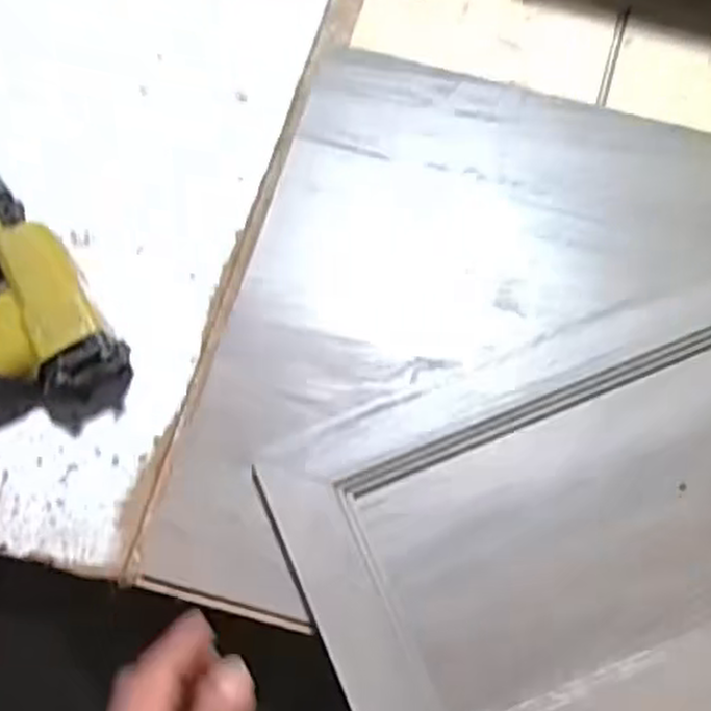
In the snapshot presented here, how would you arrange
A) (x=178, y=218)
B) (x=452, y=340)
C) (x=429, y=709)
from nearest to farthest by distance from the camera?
(x=429, y=709), (x=452, y=340), (x=178, y=218)

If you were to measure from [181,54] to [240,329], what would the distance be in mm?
200

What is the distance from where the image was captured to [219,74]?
0.582m

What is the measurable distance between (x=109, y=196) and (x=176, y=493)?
0.202 metres

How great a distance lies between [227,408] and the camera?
0.493 m

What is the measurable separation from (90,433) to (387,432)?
0.182 m

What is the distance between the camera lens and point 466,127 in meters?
0.550

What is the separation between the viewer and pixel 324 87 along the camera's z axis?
1.871 ft

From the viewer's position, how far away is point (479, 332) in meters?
0.490

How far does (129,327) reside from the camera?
0.517 meters

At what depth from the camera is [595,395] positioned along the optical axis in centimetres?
45.5

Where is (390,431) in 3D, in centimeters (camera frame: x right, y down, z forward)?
(2.1, 4.5, 46.0)

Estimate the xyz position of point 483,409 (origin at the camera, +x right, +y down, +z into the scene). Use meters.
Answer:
(0.074, 0.033, 0.460)

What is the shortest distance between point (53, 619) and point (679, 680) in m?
1.114

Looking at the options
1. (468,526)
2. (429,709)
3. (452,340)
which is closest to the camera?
(429,709)

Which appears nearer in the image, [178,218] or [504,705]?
[504,705]

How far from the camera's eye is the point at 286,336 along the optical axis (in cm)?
50.6

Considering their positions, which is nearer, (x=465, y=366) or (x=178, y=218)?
(x=465, y=366)

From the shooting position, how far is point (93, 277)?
53.3cm

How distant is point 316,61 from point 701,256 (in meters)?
0.281

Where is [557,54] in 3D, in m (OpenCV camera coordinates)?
(0.136, -0.193, 0.570)

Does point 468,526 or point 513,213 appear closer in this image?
point 468,526

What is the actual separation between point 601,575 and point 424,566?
10.2cm
